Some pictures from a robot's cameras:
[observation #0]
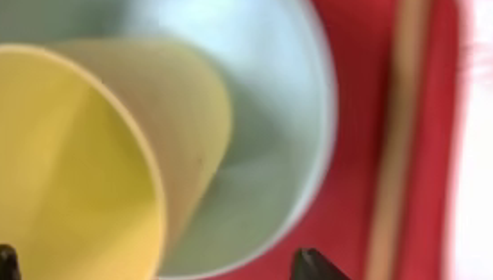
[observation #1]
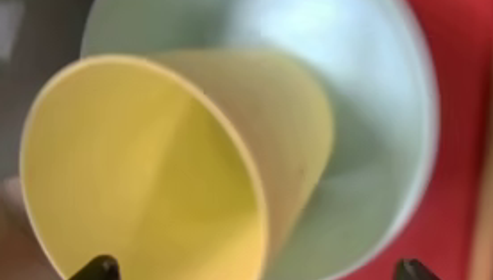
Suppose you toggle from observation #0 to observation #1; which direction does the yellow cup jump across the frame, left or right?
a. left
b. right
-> b
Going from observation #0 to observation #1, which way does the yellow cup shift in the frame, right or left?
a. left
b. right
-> b
